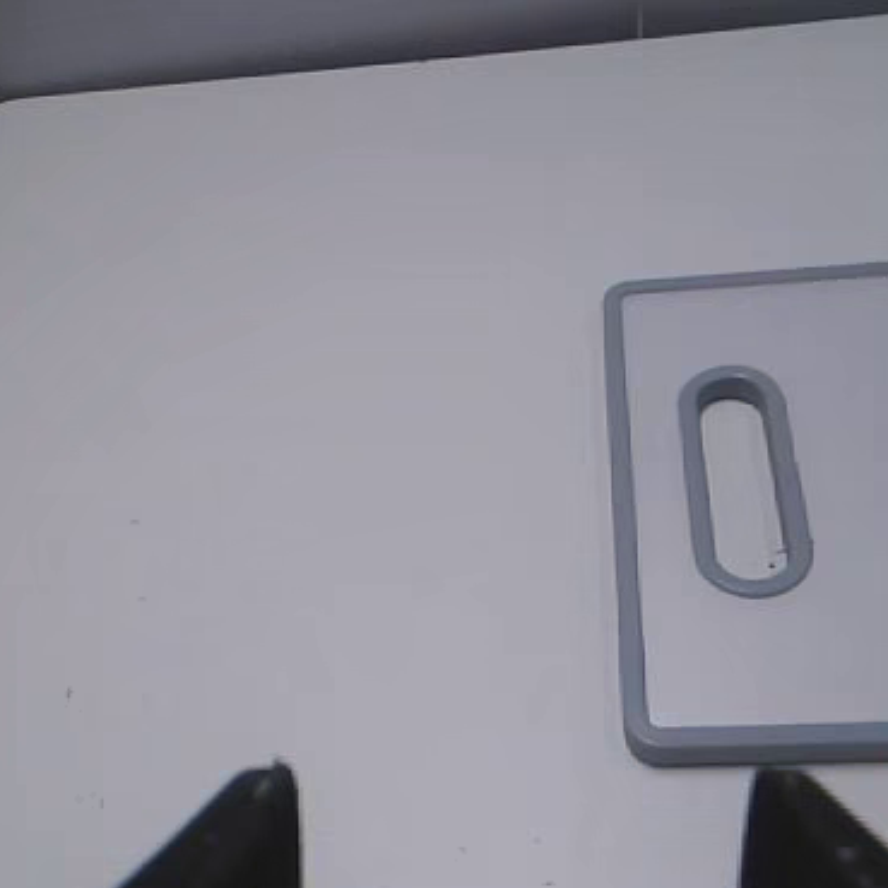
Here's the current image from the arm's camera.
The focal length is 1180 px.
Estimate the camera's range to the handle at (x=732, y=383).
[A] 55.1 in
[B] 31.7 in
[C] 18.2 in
C
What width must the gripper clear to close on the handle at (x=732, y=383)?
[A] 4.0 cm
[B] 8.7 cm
A
